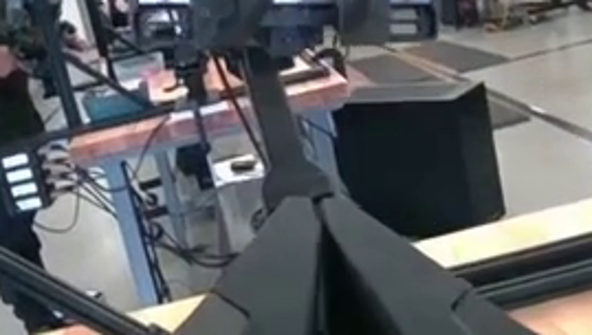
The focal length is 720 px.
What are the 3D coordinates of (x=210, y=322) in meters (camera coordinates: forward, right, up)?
(0.067, -0.008, -0.014)

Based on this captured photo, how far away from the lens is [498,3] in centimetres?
573.4

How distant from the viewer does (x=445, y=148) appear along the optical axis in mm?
2531

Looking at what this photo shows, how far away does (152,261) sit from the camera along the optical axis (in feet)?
6.583

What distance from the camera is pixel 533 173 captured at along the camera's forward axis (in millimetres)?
3170

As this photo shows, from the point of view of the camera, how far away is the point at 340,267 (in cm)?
8.9

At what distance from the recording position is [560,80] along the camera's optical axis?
4.481 metres

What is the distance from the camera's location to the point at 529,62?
198.74 inches

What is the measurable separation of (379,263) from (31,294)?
24.31 inches

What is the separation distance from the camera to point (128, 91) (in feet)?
6.484

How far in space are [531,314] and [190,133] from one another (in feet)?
4.298

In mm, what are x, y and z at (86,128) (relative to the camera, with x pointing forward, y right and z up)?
(1948, -585, 110)

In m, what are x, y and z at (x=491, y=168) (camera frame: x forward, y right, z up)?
(2.637, 0.711, 0.003)

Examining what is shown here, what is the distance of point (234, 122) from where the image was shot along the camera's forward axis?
5.987ft
